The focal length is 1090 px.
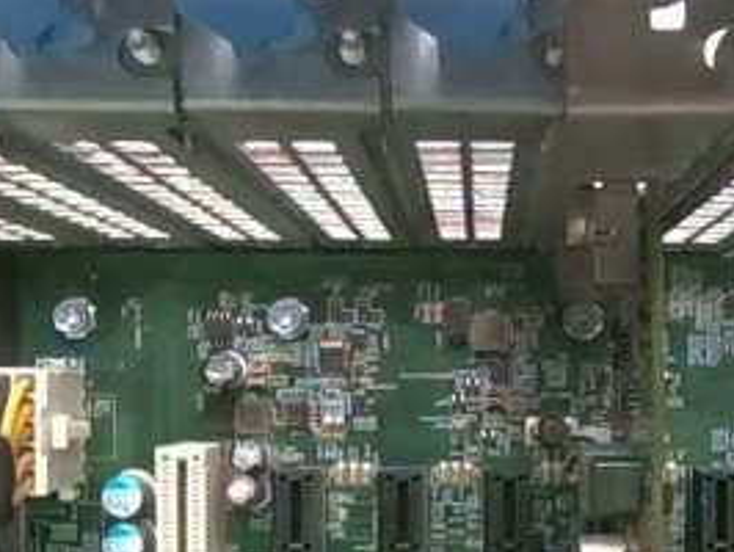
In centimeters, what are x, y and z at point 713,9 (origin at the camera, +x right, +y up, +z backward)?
(3.6, 2.8, -11.2)

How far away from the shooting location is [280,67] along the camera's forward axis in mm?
115

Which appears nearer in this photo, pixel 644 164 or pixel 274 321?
pixel 644 164

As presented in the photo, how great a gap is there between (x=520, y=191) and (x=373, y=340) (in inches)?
2.81

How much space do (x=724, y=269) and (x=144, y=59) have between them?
0.453 feet

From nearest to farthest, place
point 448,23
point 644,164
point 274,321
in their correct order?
point 448,23
point 644,164
point 274,321

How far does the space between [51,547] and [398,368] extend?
0.256 ft

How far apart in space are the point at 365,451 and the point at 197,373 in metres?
0.037

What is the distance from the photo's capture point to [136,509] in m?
0.216

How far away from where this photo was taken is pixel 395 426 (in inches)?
8.62

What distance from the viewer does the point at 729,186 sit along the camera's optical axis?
0.487ft

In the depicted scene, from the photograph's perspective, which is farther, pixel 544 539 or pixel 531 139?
pixel 544 539

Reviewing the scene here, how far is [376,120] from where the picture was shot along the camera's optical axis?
11.8 cm

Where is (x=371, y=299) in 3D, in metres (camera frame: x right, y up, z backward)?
(0.001, -0.005, -0.222)

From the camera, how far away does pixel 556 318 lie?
0.714 ft

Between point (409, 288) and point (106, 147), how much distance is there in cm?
9.7

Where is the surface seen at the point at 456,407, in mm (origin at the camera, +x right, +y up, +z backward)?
(18, -26, -218)

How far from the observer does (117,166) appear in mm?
145

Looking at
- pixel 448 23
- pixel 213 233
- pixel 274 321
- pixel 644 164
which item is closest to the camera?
pixel 448 23

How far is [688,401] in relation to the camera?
213 millimetres

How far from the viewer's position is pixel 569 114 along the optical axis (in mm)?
114

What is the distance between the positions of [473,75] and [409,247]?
0.344 feet
